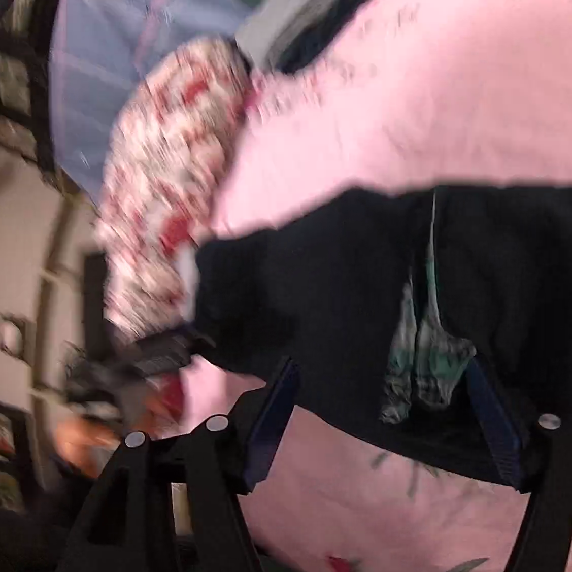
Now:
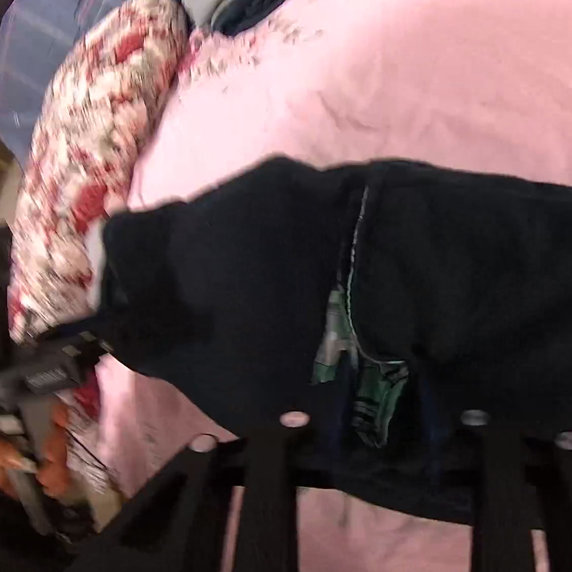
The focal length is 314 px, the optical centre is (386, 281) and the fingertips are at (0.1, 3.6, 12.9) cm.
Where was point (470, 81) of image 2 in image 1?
[507, 104]
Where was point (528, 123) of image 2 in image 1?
[558, 133]
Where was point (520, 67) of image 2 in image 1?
[547, 84]
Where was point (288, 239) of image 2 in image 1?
[364, 255]
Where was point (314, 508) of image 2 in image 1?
[387, 478]
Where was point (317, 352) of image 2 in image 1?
[392, 343]
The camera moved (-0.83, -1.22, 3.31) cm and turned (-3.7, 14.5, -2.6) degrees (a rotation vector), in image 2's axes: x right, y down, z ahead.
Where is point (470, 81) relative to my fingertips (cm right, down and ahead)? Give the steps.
Same point in image 1: (507, 104)
Lens distortion: too large to triangulate
Depth by eye: about 16.2 cm
Right of the camera: about 5.3 cm
Down from the camera: about -12.5 cm
From the fingertips = (right, down, depth) - fingertips = (5.3, -12.5, 16.2) - (0.1, 3.6, 12.9) = (5.2, -16.1, 3.3) cm
Would closing now pinch that exact spot? no
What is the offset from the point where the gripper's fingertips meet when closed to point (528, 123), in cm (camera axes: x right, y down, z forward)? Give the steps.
Same point in image 1: (558, 133)
Lens distortion: too large to triangulate
Depth by eye: about 14.5 cm
Right of the camera: about 7.9 cm
Down from the camera: about -8.8 cm
From the fingertips = (right, down, depth) - fingertips = (7.9, -8.8, 14.5) - (0.1, 3.6, 12.9) = (7.8, -12.4, 1.6) cm
Would closing now pinch that exact spot? no
